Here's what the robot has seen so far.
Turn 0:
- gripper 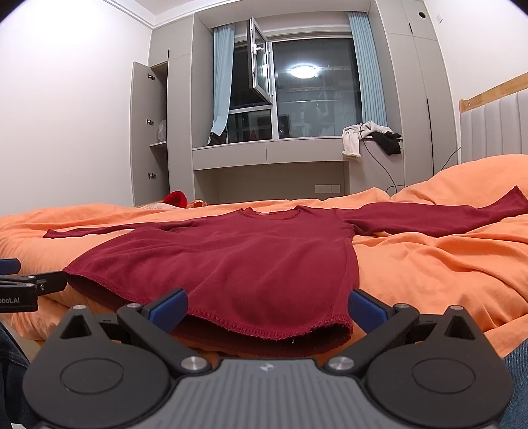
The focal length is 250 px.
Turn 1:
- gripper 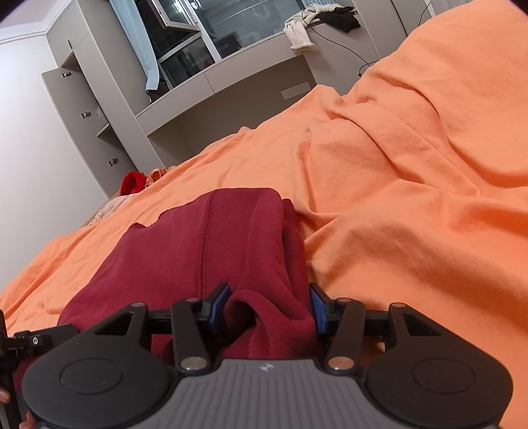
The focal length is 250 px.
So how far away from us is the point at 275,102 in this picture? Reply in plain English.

The range from the camera to the point at 275,102 is 216 cm.

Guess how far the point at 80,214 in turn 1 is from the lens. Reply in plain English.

Measured from the camera, the point at 80,214 in turn 1 is 169 cm away.

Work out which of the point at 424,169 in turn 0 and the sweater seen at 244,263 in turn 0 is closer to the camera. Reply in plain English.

Depth-wise, of the point at 424,169 in turn 0 and the sweater seen at 244,263 in turn 0, the nearer is the sweater seen at 244,263 in turn 0.

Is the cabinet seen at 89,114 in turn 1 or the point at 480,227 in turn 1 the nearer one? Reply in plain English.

Between the cabinet seen at 89,114 in turn 1 and the point at 480,227 in turn 1, the lens is nearest to the point at 480,227 in turn 1.

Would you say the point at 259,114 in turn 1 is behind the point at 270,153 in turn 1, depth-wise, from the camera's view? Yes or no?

yes

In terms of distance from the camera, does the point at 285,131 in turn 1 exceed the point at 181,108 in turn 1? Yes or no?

no

